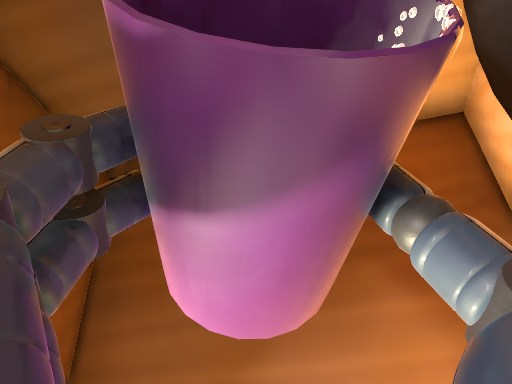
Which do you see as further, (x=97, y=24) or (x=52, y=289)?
(x=97, y=24)

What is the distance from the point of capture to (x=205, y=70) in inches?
2.39

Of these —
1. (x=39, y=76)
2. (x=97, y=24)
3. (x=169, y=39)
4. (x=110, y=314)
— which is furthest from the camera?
(x=110, y=314)

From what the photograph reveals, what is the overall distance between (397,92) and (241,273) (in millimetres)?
57

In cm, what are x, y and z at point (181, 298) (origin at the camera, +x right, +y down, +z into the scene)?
(-2.4, 3.4, 12.4)

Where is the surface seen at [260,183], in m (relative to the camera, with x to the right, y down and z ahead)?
(0.001, -0.002, 0.075)

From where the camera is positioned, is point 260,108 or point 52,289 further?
point 52,289

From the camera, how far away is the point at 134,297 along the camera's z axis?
283mm

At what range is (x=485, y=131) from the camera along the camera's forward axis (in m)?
0.270

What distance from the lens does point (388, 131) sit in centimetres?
7.4

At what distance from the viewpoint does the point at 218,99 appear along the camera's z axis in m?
0.064

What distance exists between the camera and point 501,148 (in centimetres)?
25.1

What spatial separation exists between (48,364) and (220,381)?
0.208 metres

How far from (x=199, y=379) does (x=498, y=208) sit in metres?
0.223

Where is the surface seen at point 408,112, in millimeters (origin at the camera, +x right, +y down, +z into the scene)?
(30, -15, 75)

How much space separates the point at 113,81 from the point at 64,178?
0.200 m

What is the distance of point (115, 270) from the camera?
0.300 meters

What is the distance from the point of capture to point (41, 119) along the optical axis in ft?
0.324

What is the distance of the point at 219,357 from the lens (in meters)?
0.246

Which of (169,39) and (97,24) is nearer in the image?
(169,39)

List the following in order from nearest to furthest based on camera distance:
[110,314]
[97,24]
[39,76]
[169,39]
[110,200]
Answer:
[169,39]
[110,200]
[97,24]
[39,76]
[110,314]

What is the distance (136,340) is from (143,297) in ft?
0.098
